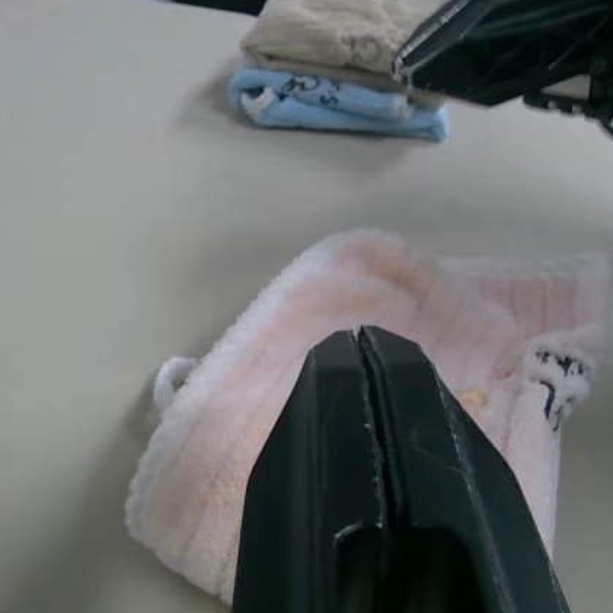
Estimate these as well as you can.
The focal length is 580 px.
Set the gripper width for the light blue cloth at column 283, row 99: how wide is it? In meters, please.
0.034 meters.
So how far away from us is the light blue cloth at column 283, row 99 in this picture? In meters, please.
0.432 meters.
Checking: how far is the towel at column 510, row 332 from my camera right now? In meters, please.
0.221 meters.
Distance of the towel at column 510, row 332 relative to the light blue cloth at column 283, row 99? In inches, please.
11.2 inches.
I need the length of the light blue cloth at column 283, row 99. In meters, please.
0.167 meters.
